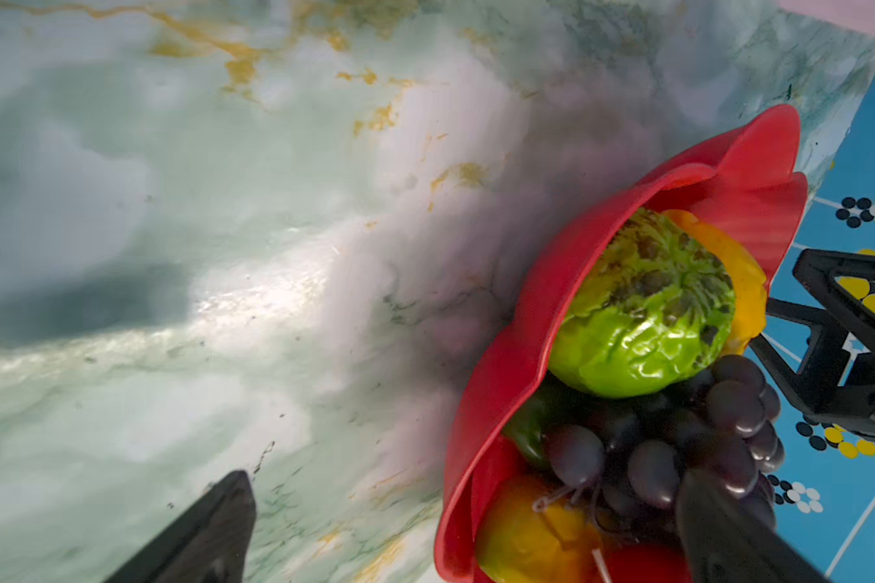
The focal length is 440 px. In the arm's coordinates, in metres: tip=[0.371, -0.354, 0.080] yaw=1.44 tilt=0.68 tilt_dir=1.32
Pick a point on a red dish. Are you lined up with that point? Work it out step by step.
Red dish: pixel (759, 198)
Going straight down, the gripper lands at: (329, 328)
Gap right in the image ≈ 0.221 m
Gap up in the image ≈ -0.008 m, after correcting for the viewing angle (in raw pixels, the point is above the landing spot)
Image right, in the arm's axes = (cos(yaw), sin(yaw)) = (cos(1.44), sin(1.44)) = (0.130, 0.991)
Image up, in the arm's axes = (-sin(yaw), cos(yaw)) = (-0.991, 0.130)
Move = gap right × image right + gap up × image up = 0.221 × (0.130, 0.991) + (-0.008) × (-0.991, 0.130) = (0.037, 0.218) m
New position = tip + move = (0.371, -0.354) + (0.037, 0.218) = (0.408, -0.136) m
Distance to move = √(0.037² + 0.218²) = 0.221 m
Lined up (within 0.02 m)? 0.221 ≥ 0.02, so no
